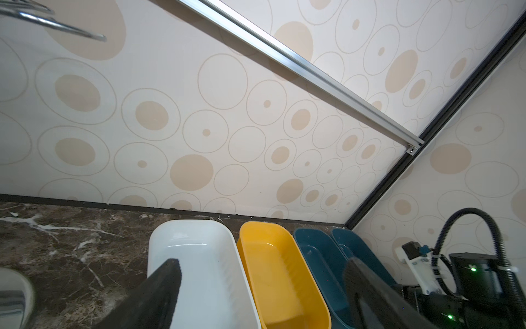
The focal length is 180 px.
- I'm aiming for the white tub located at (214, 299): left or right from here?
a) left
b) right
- a
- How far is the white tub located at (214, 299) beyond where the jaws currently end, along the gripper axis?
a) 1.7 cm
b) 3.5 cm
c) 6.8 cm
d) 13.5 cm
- d
